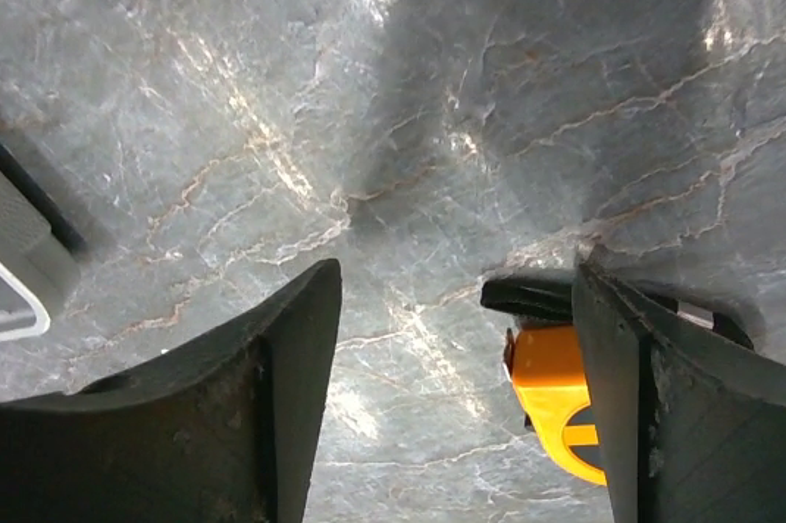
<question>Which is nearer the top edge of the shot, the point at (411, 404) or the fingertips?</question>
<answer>the fingertips</answer>
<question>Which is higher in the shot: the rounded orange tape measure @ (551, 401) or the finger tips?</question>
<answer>the finger tips</answer>
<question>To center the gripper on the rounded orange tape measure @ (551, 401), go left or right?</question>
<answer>right</answer>
